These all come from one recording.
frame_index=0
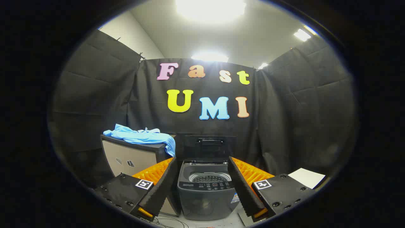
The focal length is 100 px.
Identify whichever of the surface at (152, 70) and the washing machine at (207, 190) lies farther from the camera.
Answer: The surface at (152, 70)
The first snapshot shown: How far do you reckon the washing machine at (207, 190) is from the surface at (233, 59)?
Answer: 3430 millimeters
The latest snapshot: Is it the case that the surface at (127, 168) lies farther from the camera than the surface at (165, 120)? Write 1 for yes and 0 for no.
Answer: 0
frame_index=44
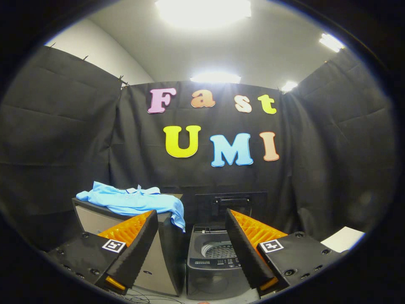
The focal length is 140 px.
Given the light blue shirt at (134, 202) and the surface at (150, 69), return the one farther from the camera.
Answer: The surface at (150, 69)
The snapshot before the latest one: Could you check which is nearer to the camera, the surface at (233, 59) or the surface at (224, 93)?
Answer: The surface at (224, 93)
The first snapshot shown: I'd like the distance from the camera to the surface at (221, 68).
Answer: 1342 millimeters
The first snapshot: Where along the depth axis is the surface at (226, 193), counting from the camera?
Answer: 374 millimeters
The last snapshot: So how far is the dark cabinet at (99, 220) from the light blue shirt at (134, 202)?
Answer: 159 millimeters
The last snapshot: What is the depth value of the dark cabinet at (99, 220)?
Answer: 298 millimeters
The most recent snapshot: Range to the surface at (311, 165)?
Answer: 879 millimeters
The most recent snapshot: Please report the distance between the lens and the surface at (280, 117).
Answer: 1245 millimeters
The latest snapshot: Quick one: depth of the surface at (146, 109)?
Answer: 1154 millimeters
